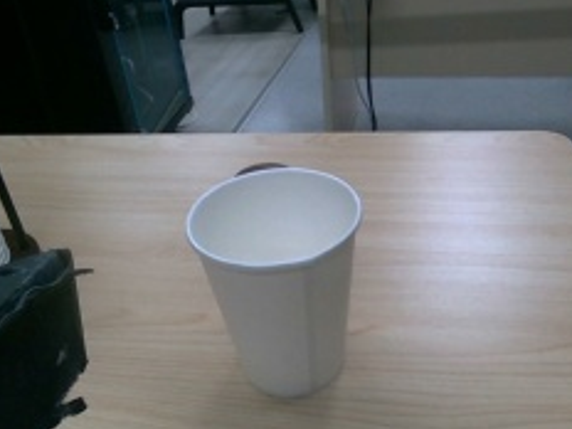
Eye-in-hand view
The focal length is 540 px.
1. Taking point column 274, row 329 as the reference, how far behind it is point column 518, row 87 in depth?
From the viewpoint, point column 518, row 87 is farther than point column 274, row 329 by approximately 203.4 centimeters.
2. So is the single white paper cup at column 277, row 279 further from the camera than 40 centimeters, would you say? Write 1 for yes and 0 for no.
0
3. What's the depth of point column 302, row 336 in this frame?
Point column 302, row 336 appears at a camera distance of 22.9 centimeters.
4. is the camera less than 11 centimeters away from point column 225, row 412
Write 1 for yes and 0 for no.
0
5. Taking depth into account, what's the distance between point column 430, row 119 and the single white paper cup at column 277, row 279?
The vector from point column 430, row 119 to the single white paper cup at column 277, row 279 has a length of 198.8 centimeters.
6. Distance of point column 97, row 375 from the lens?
Point column 97, row 375 lies at roughly 28.2 centimeters from the camera.
